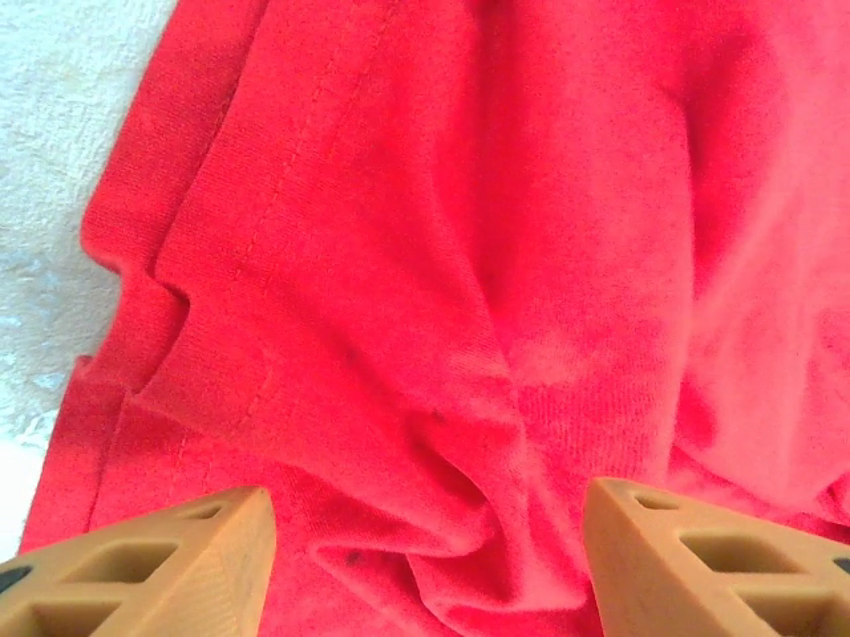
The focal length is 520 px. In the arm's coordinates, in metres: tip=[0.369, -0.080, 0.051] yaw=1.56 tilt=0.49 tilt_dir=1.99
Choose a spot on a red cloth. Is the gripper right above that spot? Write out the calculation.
Red cloth: at (458, 259)
Going straight down, the gripper lands at: (385, 455)
Error right in the picture ≈ 0.018 m
Error up in the picture ≈ 0.041 m
Picture right, in the arm's axes = (cos(yaw), sin(yaw)) = (cos(1.56), sin(1.56)) = (0.011, 1.000)
Picture up, in the arm's axes = (-sin(yaw), cos(yaw)) = (-1.000, 0.011)
Move = error right * picture right + error up * picture up = 0.018 * (0.011, 1.000) + 0.041 * (-1.000, 0.011) = (-0.041, 0.018) m
New position = tip + move = (0.369, -0.080) + (-0.041, 0.018) = (0.328, -0.062) m
Length of the move = sqrt((-0.041)^2 + 0.018^2) = 0.045 m
Lined up (within 0.02 m)? 0.045 >= 0.02, so no
